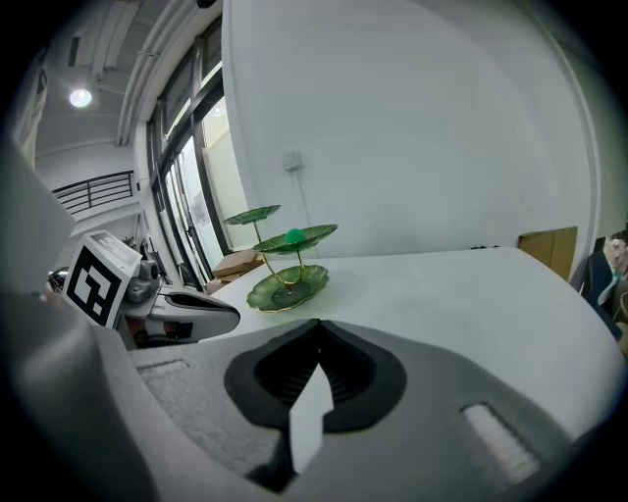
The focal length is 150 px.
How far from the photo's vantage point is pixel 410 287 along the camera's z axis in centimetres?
31.8

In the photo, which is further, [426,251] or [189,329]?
[426,251]

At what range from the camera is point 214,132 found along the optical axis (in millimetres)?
1232

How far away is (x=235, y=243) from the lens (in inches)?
63.07

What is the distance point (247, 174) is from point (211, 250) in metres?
1.612

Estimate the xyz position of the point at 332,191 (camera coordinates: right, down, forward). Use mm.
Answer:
(81, -265, 664)

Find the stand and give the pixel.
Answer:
(286, 284)

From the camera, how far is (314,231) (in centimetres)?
39.5

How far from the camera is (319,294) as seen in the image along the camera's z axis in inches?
16.14

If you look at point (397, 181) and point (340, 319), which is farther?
point (397, 181)

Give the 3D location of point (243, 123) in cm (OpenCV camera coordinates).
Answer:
(-44.3, -78.0, 70.1)

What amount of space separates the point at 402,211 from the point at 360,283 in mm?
393

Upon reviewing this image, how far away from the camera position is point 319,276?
1.454 feet

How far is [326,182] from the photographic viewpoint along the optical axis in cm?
66.0

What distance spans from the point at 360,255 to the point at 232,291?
621mm

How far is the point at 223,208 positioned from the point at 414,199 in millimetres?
1788

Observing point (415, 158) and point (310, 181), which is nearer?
point (415, 158)

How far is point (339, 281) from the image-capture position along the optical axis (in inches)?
17.68
